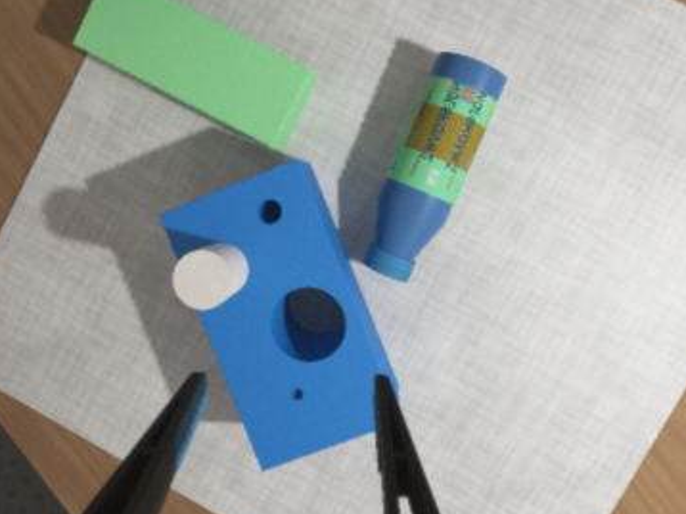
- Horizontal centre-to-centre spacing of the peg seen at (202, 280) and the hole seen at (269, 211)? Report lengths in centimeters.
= 4.1
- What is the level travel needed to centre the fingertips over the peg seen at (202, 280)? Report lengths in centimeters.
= 6.5
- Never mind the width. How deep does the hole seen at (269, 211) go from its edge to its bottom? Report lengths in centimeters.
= 2.3
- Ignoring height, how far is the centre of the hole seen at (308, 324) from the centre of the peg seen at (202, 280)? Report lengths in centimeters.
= 5.6
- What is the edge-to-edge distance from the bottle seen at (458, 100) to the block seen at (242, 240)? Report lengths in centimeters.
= 0.9
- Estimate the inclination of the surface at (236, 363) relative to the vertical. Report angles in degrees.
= 90
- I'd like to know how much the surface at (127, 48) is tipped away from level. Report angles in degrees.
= 0
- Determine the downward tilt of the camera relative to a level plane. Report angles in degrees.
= 82
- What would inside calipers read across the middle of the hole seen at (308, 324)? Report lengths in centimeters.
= 4.1
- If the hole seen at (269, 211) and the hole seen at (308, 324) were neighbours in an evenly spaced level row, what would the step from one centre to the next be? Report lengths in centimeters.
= 6.5
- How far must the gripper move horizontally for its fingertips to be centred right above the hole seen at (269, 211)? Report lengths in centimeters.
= 5.1
